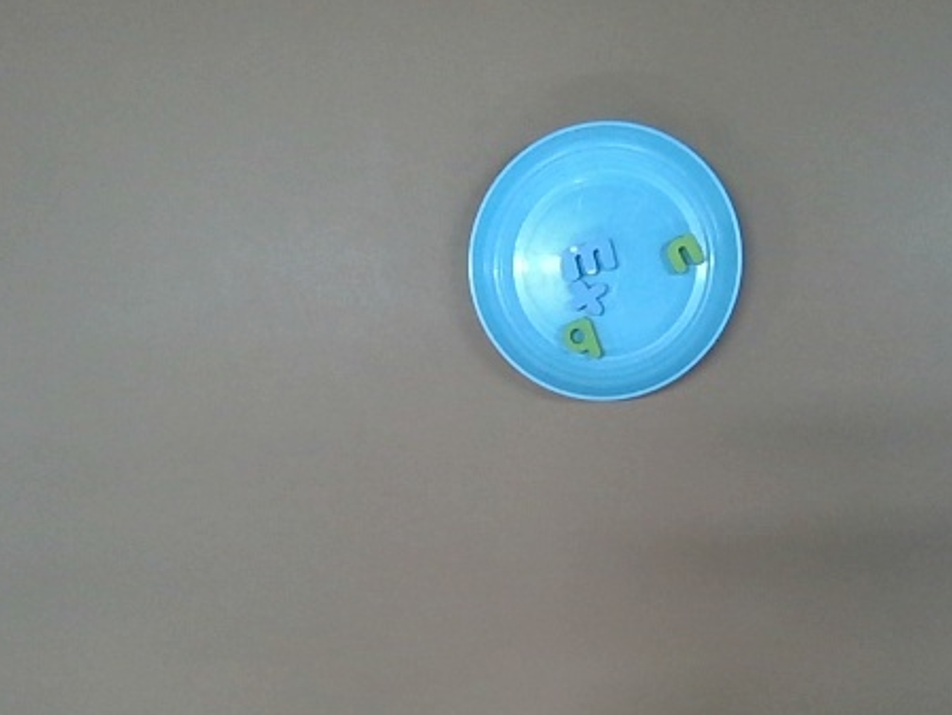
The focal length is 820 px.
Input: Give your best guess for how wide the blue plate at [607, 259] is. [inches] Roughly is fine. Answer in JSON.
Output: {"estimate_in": 8}
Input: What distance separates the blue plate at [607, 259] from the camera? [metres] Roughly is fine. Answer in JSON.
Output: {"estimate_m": 0.62}
